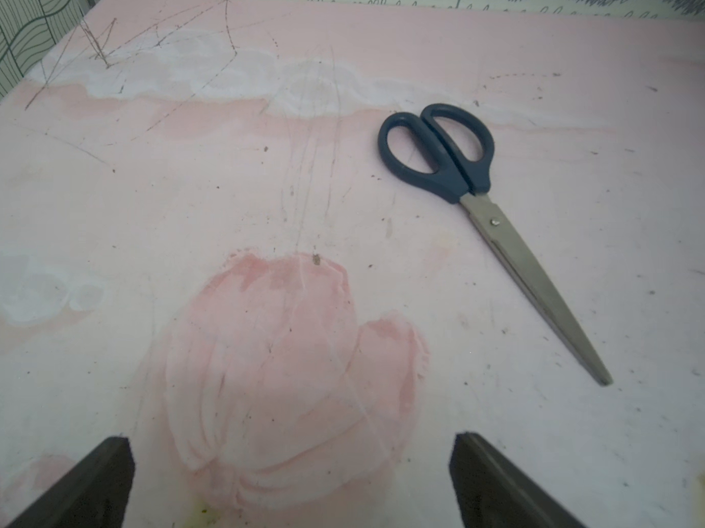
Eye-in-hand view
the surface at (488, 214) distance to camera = 20.0 cm
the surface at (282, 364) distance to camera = 14.8 cm
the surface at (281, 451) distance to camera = 13.0 cm
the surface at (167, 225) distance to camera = 17.8 cm
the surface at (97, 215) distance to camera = 17.7 cm
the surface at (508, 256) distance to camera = 18.7 cm
